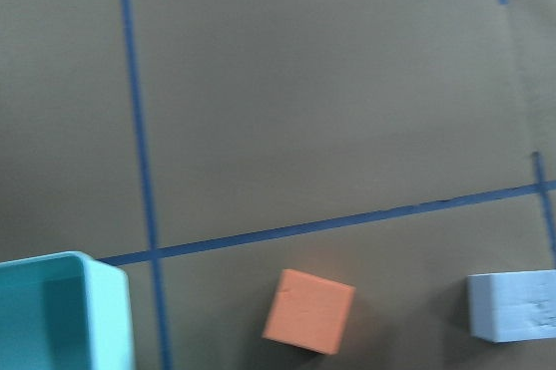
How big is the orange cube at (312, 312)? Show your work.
True size ≈ 6.4 cm
Endpoints: (274, 302), (345, 322)
Size in pixels = √((345 − 274)² + (322 − 302)²) = 74 px
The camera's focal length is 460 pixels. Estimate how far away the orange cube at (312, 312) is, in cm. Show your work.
Depth = focal length × true size / size in pixels = 460 × 6.4 / 74 = 39.8 cm
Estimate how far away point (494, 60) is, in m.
0.496
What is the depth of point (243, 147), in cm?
47.6
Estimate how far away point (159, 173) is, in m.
0.469
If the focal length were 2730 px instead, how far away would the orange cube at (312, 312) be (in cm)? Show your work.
Depth = focal length × true size / size in pixels = 2730 × 6.4 / 74 = 236.1 cm
